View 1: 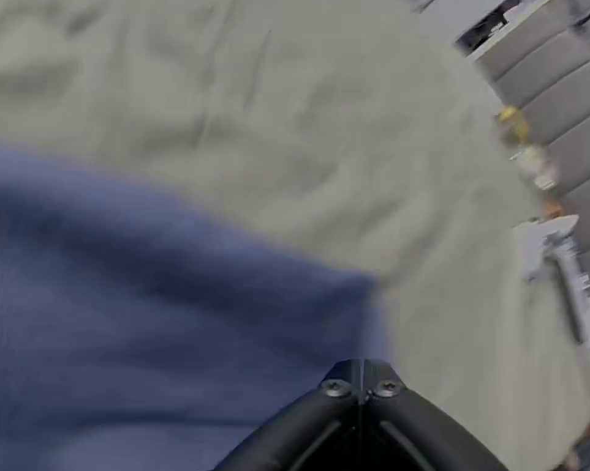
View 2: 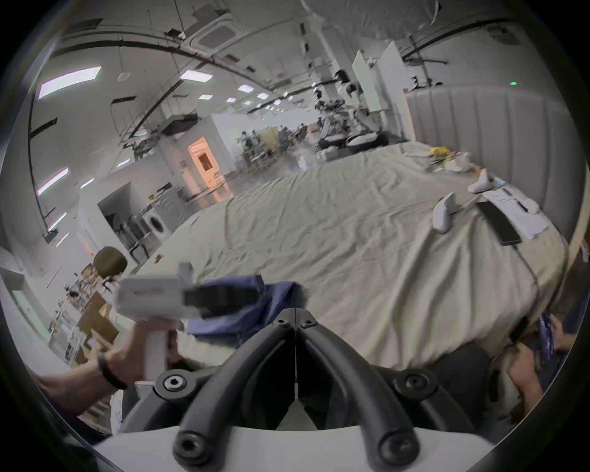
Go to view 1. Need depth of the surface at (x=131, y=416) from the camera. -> 11.2 centimeters
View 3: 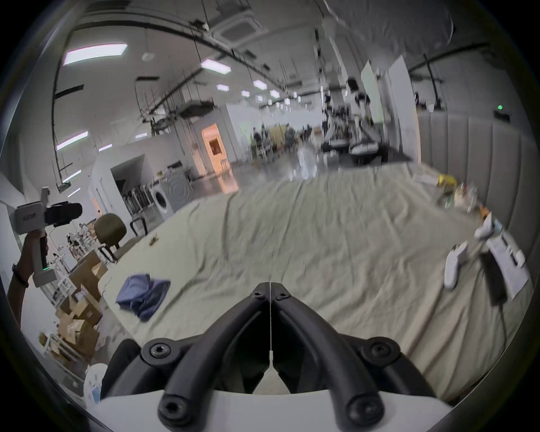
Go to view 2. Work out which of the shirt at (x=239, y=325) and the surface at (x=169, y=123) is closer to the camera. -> The shirt at (x=239, y=325)
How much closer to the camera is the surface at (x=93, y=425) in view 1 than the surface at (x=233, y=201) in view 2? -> 106.5 centimeters
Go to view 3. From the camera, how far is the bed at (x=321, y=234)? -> 48.2 centimeters
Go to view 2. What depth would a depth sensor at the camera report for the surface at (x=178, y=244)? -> 88.8 centimeters
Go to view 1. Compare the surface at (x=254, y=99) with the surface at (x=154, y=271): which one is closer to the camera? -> The surface at (x=154, y=271)
